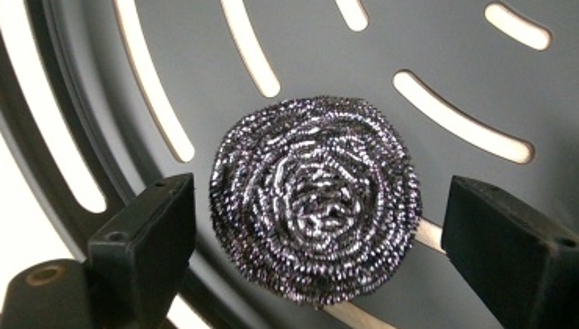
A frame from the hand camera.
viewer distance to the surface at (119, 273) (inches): 2.4
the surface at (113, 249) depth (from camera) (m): 0.061
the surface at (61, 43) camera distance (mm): 131
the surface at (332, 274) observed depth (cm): 9.2
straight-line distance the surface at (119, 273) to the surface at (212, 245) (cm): 6.9
